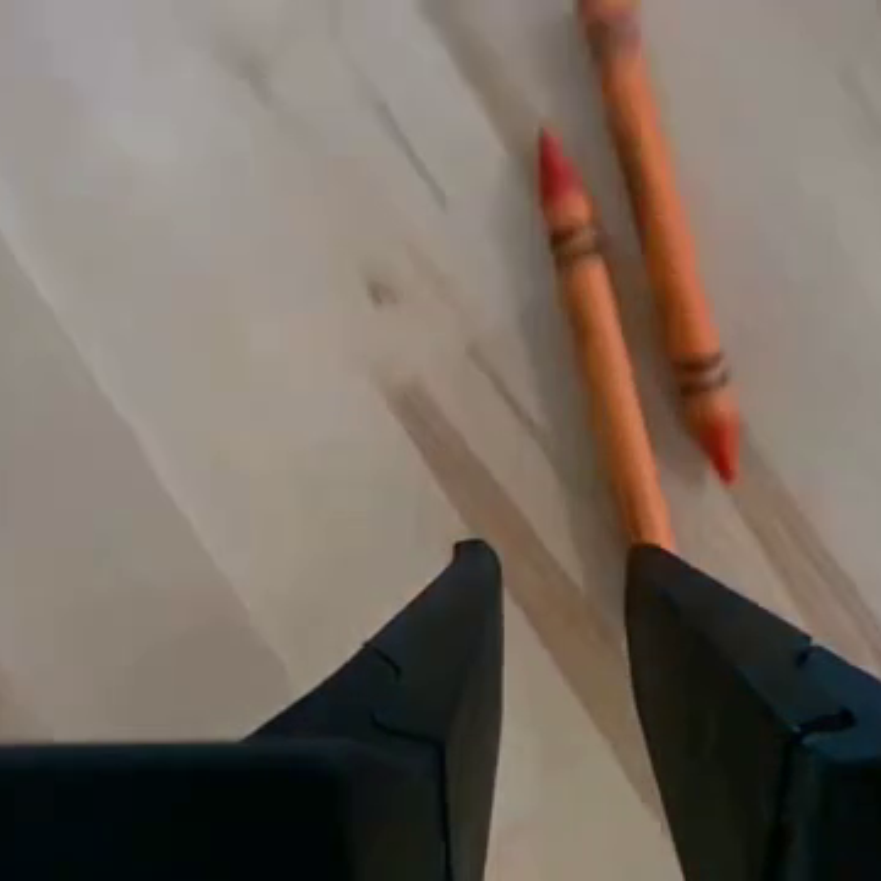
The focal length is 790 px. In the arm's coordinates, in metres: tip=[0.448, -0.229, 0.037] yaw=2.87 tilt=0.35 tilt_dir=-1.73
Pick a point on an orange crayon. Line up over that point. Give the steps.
Orange crayon: at (693, 380)
Going straight down, the gripper lands at: (567, 541)
Gap right in the image ≈ 0.021 m
Gap up in the image ≈ 0.029 m
Image right, in the arm's axes = (cos(yaw), sin(yaw)) = (cos(2.87), sin(2.87)) = (-0.963, 0.268)
Image up, in the arm's axes = (-sin(yaw), cos(yaw)) = (-0.268, -0.963)
Move = gap right * image right + gap up * image up = 0.021 * (-0.963, 0.268) + 0.029 * (-0.268, -0.963) = (-0.028, -0.022) m
Goal = tip + move = (0.448, -0.229) + (-0.028, -0.022) = (0.420, -0.251) m
Length of the move = sqrt((-0.028)^2 + (-0.022)^2) = 0.036 m
Lined up before the move (within 0.02 m)? 0.036 >= 0.02, so no
